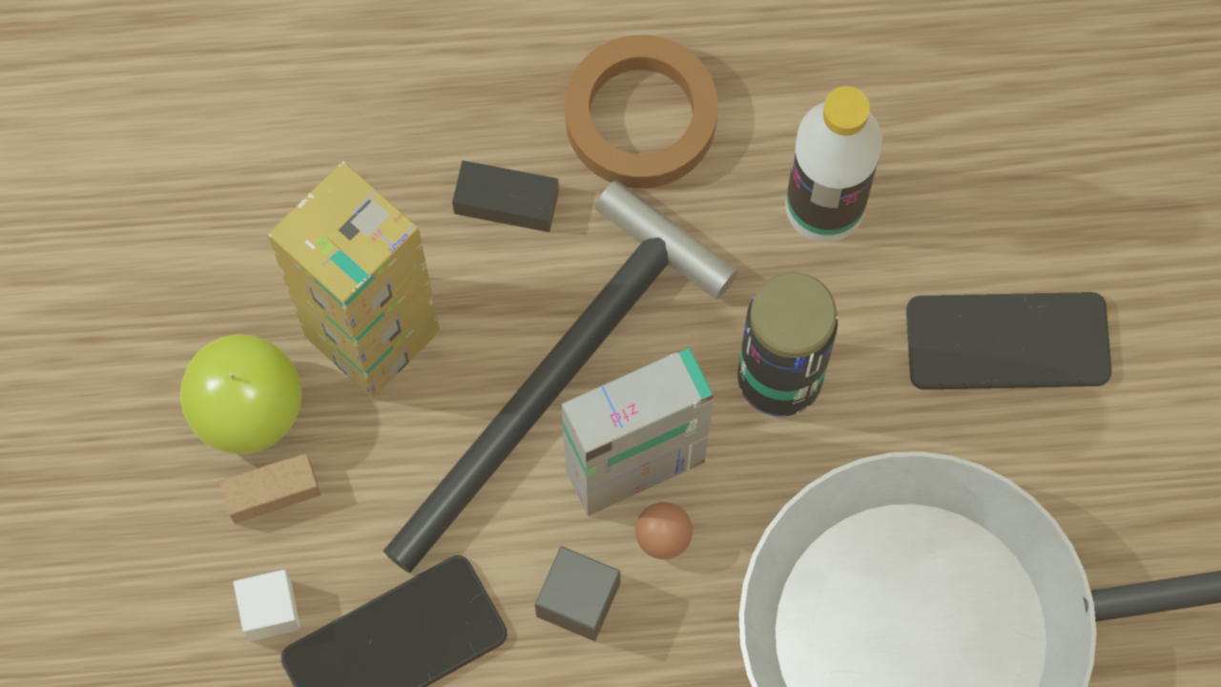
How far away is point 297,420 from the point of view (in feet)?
6.069

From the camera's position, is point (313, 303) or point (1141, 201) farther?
point (1141, 201)

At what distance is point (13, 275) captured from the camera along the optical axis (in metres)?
1.882

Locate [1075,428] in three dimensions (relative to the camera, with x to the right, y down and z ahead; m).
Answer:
(0.328, 0.060, 1.848)

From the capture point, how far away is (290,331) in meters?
1.870

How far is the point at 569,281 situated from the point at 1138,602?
459 millimetres

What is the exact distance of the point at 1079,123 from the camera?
191.8 centimetres

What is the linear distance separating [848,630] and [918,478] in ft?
0.378

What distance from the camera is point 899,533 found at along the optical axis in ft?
5.975

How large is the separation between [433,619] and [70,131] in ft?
1.495

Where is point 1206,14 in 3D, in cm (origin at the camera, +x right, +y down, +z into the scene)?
(44.2, -24.4, 194.4)

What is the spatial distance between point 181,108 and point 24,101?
116 mm

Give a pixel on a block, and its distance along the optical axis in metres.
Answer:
(577, 593), 1.767 metres

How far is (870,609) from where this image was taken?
180.5 cm

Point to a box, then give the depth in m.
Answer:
(637, 430), 1.674 m

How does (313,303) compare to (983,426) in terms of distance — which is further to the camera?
(983,426)

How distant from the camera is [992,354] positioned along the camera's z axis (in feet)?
6.089

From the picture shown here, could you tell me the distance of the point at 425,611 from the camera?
5.907 ft
